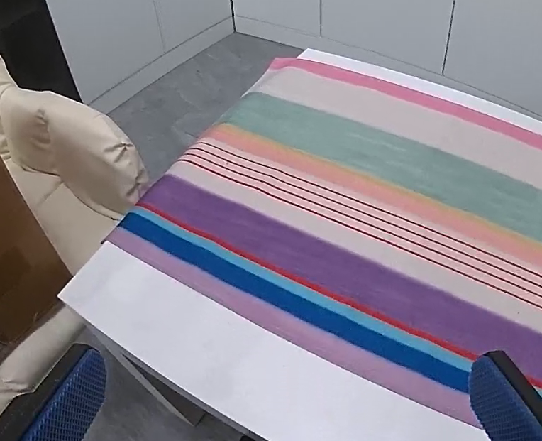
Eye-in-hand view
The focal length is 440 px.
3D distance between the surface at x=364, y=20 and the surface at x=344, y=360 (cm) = 127.3
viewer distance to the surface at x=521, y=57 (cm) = 105.4
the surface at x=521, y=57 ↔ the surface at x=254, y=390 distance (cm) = 119.3
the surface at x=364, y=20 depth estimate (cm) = 132.9
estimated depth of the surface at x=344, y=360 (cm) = 35.6
